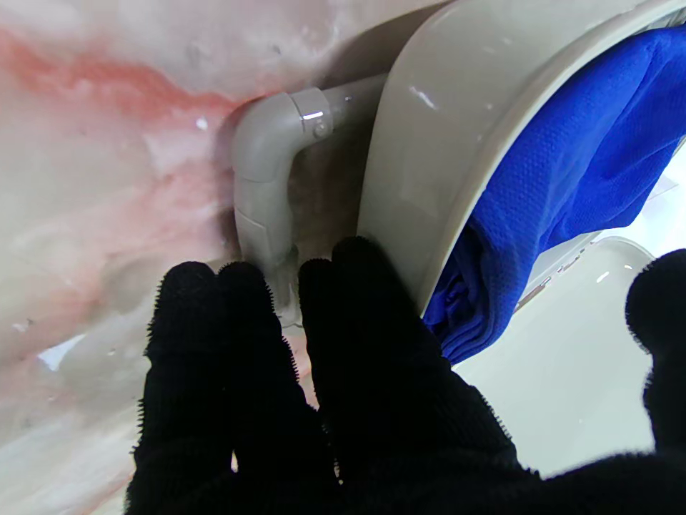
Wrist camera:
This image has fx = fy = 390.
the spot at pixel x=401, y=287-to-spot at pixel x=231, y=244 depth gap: 36 mm
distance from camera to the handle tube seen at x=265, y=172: 115 mm
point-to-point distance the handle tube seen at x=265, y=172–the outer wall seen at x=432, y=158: 49 mm
